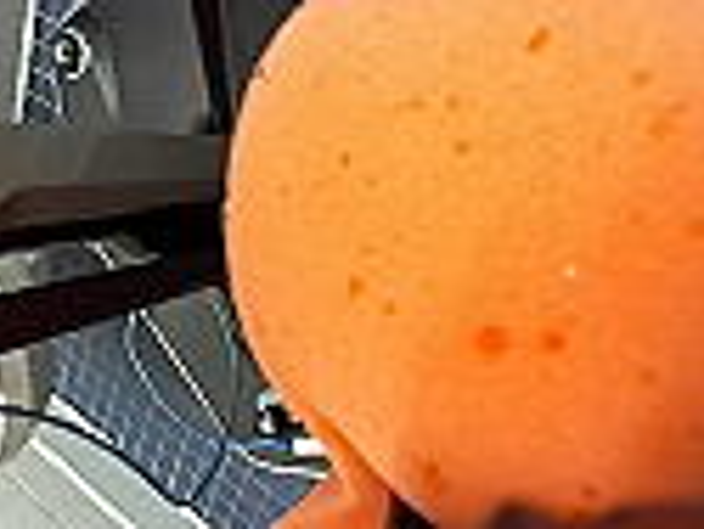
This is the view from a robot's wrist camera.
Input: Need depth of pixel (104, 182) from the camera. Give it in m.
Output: approximately 0.207 m
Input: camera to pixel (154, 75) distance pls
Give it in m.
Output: approximately 0.509 m
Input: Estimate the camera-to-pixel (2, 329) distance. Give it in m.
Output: approximately 0.175 m
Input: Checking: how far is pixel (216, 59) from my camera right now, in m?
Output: approximately 0.499 m
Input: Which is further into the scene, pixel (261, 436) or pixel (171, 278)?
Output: pixel (261, 436)
